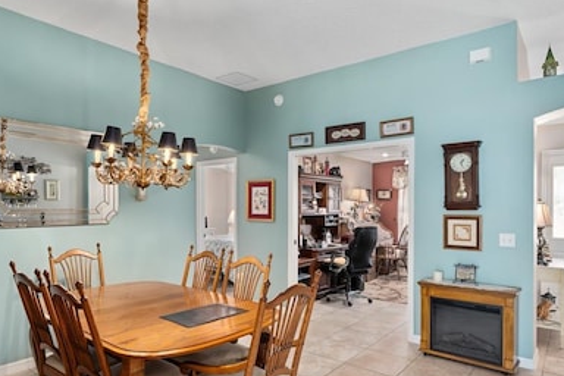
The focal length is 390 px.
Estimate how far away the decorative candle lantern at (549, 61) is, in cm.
342.4
